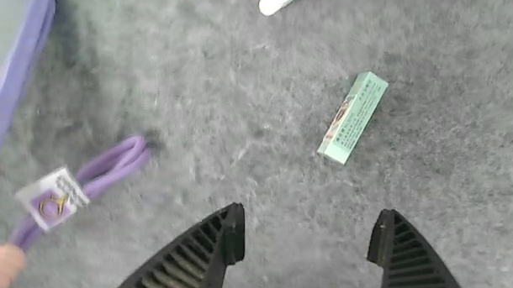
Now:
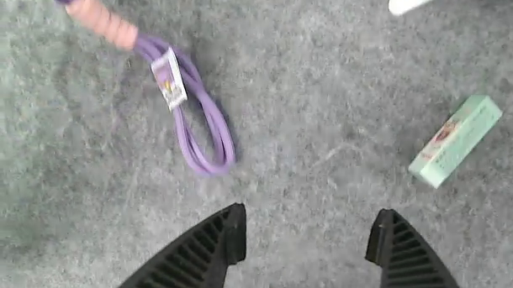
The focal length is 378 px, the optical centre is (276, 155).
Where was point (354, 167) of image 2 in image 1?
[269, 161]
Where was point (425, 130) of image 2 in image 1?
[326, 113]
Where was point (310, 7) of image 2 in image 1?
[194, 23]
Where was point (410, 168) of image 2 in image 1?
[319, 151]
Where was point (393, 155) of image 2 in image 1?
[302, 143]
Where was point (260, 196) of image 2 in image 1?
[188, 208]
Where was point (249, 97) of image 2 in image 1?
[158, 117]
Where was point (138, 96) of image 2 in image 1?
[51, 139]
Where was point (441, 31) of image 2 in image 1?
[320, 20]
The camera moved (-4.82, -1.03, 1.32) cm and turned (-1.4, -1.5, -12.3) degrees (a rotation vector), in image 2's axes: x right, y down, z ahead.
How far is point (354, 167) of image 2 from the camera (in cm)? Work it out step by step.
Match in image 1: (269, 161)
Lens distortion: small
Corrected for the turn = (269, 161) rotated by (1.4, 1.5, 12.3) degrees = (279, 151)
Disparity in x = 279 − 354 = -75 px
Pixels from centre = 279 − 276 = 3 px
Depth = (focal length × move right − pixels from centre × move ahead) / disparity = (378 × (-4.82) − 3 × 1.32) / (-75) = (-1821.96 − 3.96) / (-75) = -1825.92 / (-75) = 24.3 cm
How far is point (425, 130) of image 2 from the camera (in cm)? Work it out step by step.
Match in image 1: (326, 113)
Lens distortion: small
Corrected for the turn = (326, 113) rotated by (1.4, 1.5, 12.3) degrees = (345, 116)
Disparity in x = 345 − 425 = -80 px
Pixels from centre = 345 − 276 = 69 px
Depth = (focal length × move right − pixels from centre × move ahead) / disparity = (378 × (-4.82) − 69 × 1.32) / (-80) = (-1821.96 − 91.08) / (-80) = -1913.04 / (-80) = 23.9 cm
